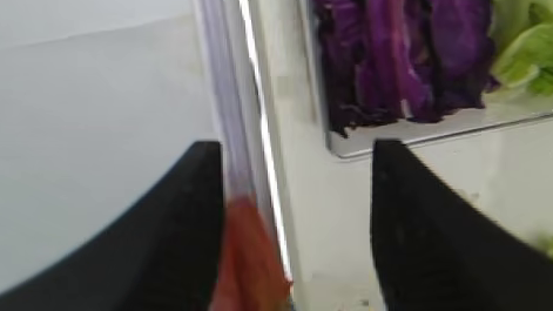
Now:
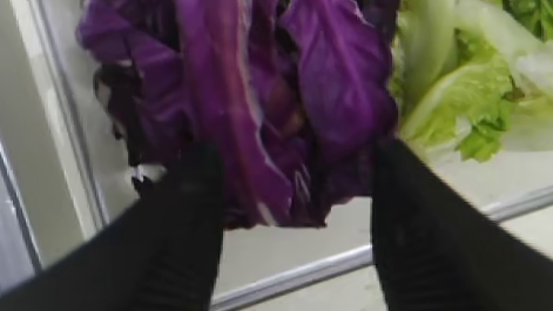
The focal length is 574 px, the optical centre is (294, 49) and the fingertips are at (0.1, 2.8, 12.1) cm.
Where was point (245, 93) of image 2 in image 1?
[402, 25]
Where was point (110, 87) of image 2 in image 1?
[320, 20]
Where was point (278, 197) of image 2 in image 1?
[415, 95]
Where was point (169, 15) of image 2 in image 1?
out of view
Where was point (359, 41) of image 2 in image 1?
[470, 4]
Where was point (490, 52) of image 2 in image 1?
out of view
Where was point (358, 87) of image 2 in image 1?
[468, 32]
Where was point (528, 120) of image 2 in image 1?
out of view
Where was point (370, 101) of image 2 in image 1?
[475, 41]
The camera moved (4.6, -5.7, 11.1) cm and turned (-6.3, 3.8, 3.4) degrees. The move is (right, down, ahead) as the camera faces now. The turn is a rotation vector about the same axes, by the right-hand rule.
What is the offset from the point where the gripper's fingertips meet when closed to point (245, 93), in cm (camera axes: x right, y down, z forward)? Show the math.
Same point in image 1: (402, 25)
Lens distortion: small
Without the rotation = (402, 25) rotated by (6.3, -3.8, -3.4) degrees = (361, -43)
Disparity in y = -43 - 93 = -136 px
Pixels from centre = -43 - 49 = -92 px
Depth = (focal length * move down - pixels from centre * move ahead) / disparity = (574 * (-5.7) - (-92) * 11.1) / (-136) = (-3271.8 - (-1021.2)) / (-136) = -2250.6 / (-136) = 16.5 cm
Right of the camera = (x - centre x) * depth / focal length = (245 - 294) * 16.5 / 574 = -1.4 cm
Down from the camera = (y - centre y) * depth / focal length = (93 - 49) * 16.5 / 574 = 1.3 cm
Offset = (right, down, depth) - fingertips = (-1.4, 1.3, 16.5) - (0.1, 2.8, 12.1) = (-1.5, -1.5, 4.4) cm
Between the fingers? no
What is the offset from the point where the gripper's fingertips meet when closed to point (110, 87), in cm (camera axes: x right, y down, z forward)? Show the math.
Same point in image 1: (320, 20)
Lens distortion: small
Without the rotation = (320, 20) rotated by (6.3, -3.8, -3.4) degrees = (278, -44)
Disparity in x = 278 - 110 = 168 px
Pixels from centre = 278 - 294 = -16 px
Depth = (focal length * move right - pixels from centre * move ahead) / disparity = (574 * 4.6 - (-16) * 11.1) / 168 = (2640.4 - (-177.6)) / 168 = 2818 / 168 = 16.8 cm
Right of the camera = (x - centre x) * depth / focal length = (110 - 294) * 16.8 / 574 = -5.4 cm
Down from the camera = (y - centre y) * depth / focal length = (87 - 49) * 16.8 / 574 = 1.1 cm
Offset = (right, down, depth) - fingertips = (-5.4, 1.1, 16.8) - (0.1, 2.8, 12.1) = (-5.5, -1.7, 4.7) cm
Between the fingers? no
